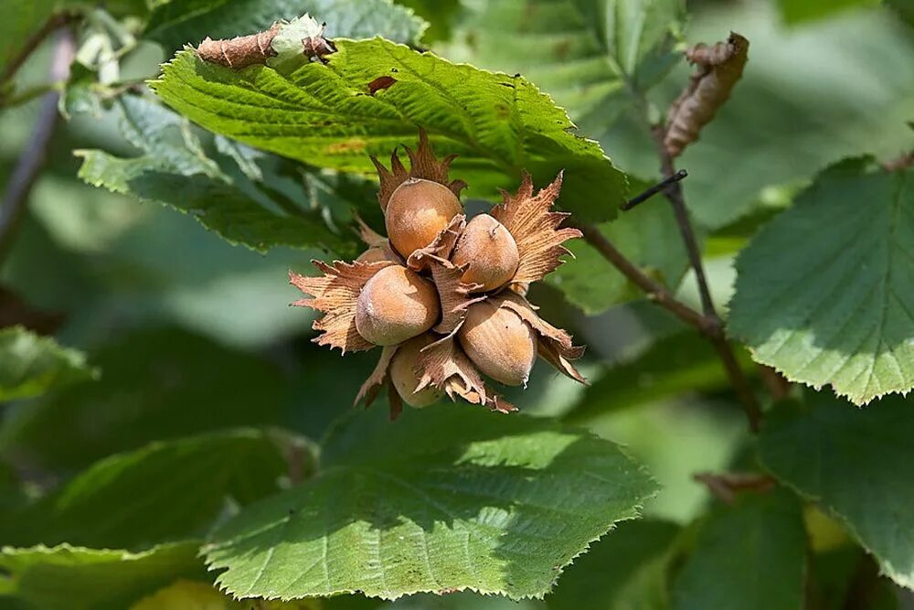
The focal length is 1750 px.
Prompt: So is the husk of hazelnut @ (446, 290) further from the camera than 72 centimeters, would you say? (yes/no)
Response: No.

Prompt: how far apart the husk of hazelnut @ (446, 290) and the dark branch @ (653, 190)
(in centimetres) A rough figure will do. Number only.
Response: 7

Prompt: How much distance separates the camera from the dried curled leaf @ (705, 90)? (in centimetres) A rough figure will do. Number only.
Response: 40

Prompt: Given 80 centimeters, is the green leaf @ (396, 115) nearer the camera than that? (yes/no)
Response: Yes.

Prompt: how far the hazelnut @ (498, 342) from the green leaf @ (396, 115)
(in centimetres) A rough figure will do. Number only.
Response: 6

